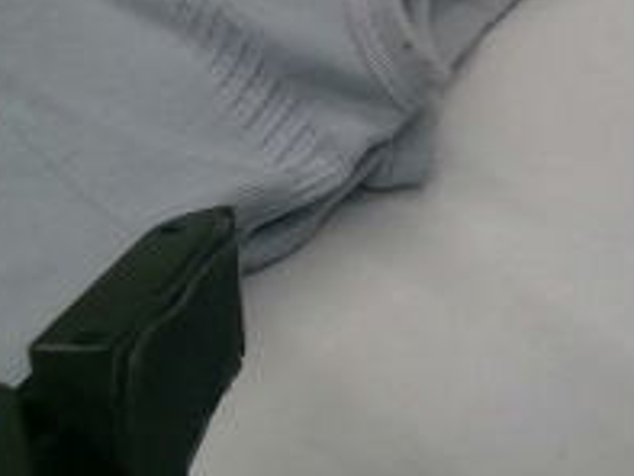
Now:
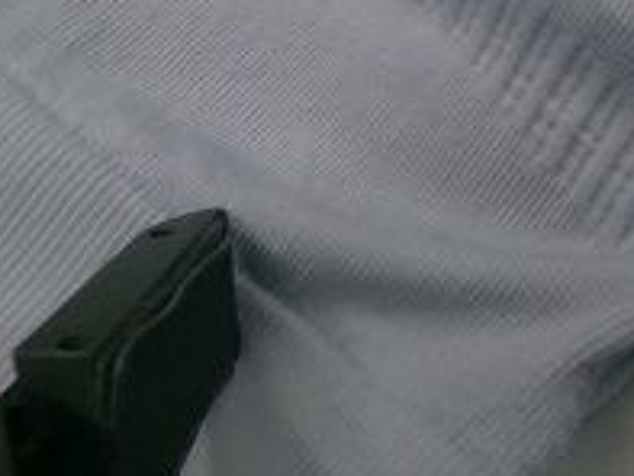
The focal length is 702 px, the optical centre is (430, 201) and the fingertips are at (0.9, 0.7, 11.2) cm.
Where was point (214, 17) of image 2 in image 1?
[59, 34]
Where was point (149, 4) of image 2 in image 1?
[20, 22]
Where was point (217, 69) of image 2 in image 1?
[55, 60]
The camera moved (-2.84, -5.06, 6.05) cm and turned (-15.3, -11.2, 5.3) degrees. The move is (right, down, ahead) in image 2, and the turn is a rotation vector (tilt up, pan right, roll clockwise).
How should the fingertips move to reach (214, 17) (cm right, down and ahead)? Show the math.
Same point in image 1: (59, 34)
Lens distortion: small
Corrected for the turn = (59, 34) rotated by (15.3, 11.2, -5.3) degrees = (172, -128)
Parallax in y = -128 - 17 = -145 px
Pixels from centre = -128 - 201 = -329 px
Depth = (focal length × move down - pixels from centre × move ahead) / parallax = (702 × (-5.06) - (-329) × 6.05) / (-145) = (-3552.12 - (-1990.45)) / (-145) = -1561.67 / (-145) = 10.8 cm
Right of the camera = (x - centre x) × depth / focal length = (214 - 430) × 10.8 / 702 = -3.3 cm
Down from the camera = (y - centre y) × depth / focal length = (17 - 201) × 10.8 / 702 = -2.8 cm
Offset = (right, down, depth) - fingertips = (-3.3, -2.8, 10.8) - (0.9, 0.7, 11.2) = (-4.2, -3.5, -0.4) cm
Between the fingers? no
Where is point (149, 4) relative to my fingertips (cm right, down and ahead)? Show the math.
Same point in image 1: (20, 22)
Lens distortion: small
Corrected for the turn = (20, 22) rotated by (15.3, 11.2, -5.3) degrees = (135, -134)
Parallax in y = -134 - 4 = -138 px
Pixels from centre = -134 - 201 = -335 px
Depth = (focal length × move down - pixels from centre × move ahead) / parallax = (702 × (-5.06) - (-335) × 6.05) / (-138) = (-3552.12 - (-2026.75)) / (-138) = -1525.37 / (-138) = 11.1 cm
Right of the camera = (x - centre x) × depth / focal length = (149 - 430) × 11.1 / 702 = -4.4 cm
Down from the camera = (y - centre y) × depth / focal length = (4 - 201) × 11.1 / 702 = -3.1 cm
Offset = (right, down, depth) - fingertips = (-4.4, -3.1, 11.1) - (0.9, 0.7, 11.2) = (-5.3, -3.8, -0.1) cm
Between the fingers? no
